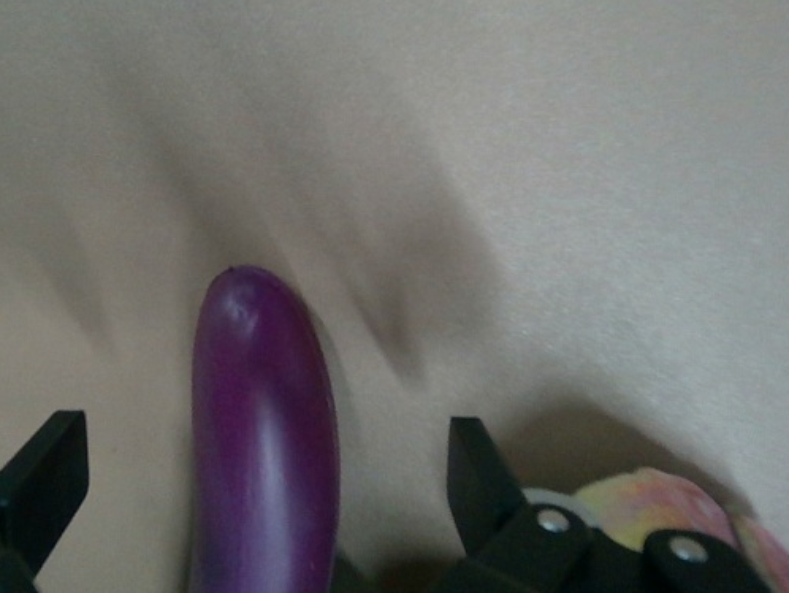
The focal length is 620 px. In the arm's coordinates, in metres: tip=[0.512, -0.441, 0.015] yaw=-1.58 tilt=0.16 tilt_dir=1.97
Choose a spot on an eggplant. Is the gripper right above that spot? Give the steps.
Eggplant: at (266, 435)
Spot straight below the gripper: (269, 451)
Gap right in the picture: about 0.004 m
Gap up in the picture: about 0.015 m
Picture right, in the arm's axes = (cos(yaw), sin(yaw)) = (cos(-1.58), sin(-1.58)) = (-0.009, -1.000)
Picture up, in the arm's axes = (-sin(yaw), cos(yaw)) = (1.000, -0.009)
Move = gap right * picture right + gap up * picture up = 0.004 * (-0.009, -1.000) + 0.015 * (1.000, -0.009) = (0.015, -0.004) m
Goal = tip + move = (0.512, -0.441) + (0.015, -0.004) = (0.527, -0.445) m
Length of the move = sqrt(0.015^2 + (-0.004)^2) = 0.016 m
Lined up (within 0.02 m)? 0.016 < 0.02, so yes
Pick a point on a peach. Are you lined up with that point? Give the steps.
Peach: at (659, 505)
Spot straight below the gripper: (269, 451)
Gap right in the picture: about 0.096 m
Gap up in the picture: about -0.004 m
Picture right, in the arm's axes = (cos(yaw), sin(yaw)) = (cos(-1.58), sin(-1.58)) = (-0.009, -1.000)
Picture up, in the arm's axes = (-sin(yaw), cos(yaw)) = (1.000, -0.009)
Move = gap right * picture right + gap up * picture up = 0.096 * (-0.009, -1.000) + (-0.004) * (1.000, -0.009) = (-0.005, -0.096) m
Goal = tip + move = (0.512, -0.441) + (-0.005, -0.096) = (0.507, -0.537) m
Length of the move = sqrt((-0.005)^2 + (-0.096)^2) = 0.096 m
Lined up (within 0.02 m)? 0.096 >= 0.02, so no
